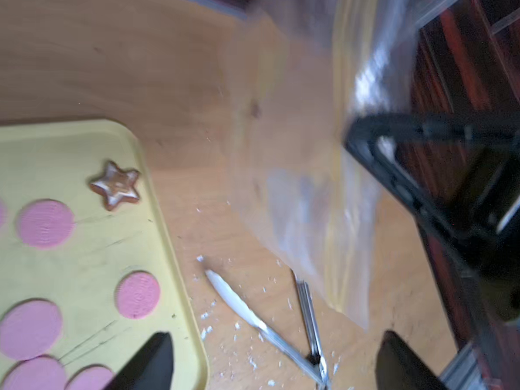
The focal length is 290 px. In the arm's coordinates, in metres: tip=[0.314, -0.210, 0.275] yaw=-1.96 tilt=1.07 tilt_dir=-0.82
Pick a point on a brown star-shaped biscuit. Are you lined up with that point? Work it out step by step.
Brown star-shaped biscuit: at (115, 183)
Spot straight below the gripper: (105, 338)
Error right in the picture ≈ -0.024 m, after correcting for the viewing angle (in raw pixels, the point is right of the landing spot)
Error up in the picture ≈ 0.143 m
Picture right, in the arm's axes = (cos(yaw), sin(yaw)) = (cos(-1.96), sin(-1.96)) = (-0.379, -0.925)
Picture up, in the arm's axes = (-sin(yaw), cos(yaw)) = (0.925, -0.379)
Move = error right * picture right + error up * picture up = -0.024 * (-0.379, -0.925) + 0.143 * (0.925, -0.379) = (0.141, -0.032) m
Goal = tip + move = (0.314, -0.210) + (0.141, -0.032) = (0.455, -0.242) m
Distance to move = sqrt(0.141^2 + (-0.032)^2) = 0.145 m
Lined up (within 0.02 m)? 0.145 >= 0.02, so no
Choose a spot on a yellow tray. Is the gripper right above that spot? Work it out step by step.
Yellow tray: at (30, 161)
Spot straight below the gripper: (105, 338)
Error right in the picture ≈ -0.100 m
Error up in the picture ≈ 0.146 m
Picture right, in the arm's axes = (cos(yaw), sin(yaw)) = (cos(-1.96), sin(-1.96)) = (-0.379, -0.925)
Picture up, in the arm's axes = (-sin(yaw), cos(yaw)) = (0.925, -0.379)
Move = error right * picture right + error up * picture up = -0.100 * (-0.379, -0.925) + 0.146 * (0.925, -0.379) = (0.173, 0.037) m
Goal = tip + move = (0.314, -0.210) + (0.173, 0.037) = (0.487, -0.173) m
Distance to move = sqrt(0.173^2 + 0.037^2) = 0.177 m
Lined up (within 0.02 m)? 0.177 >= 0.02, so no
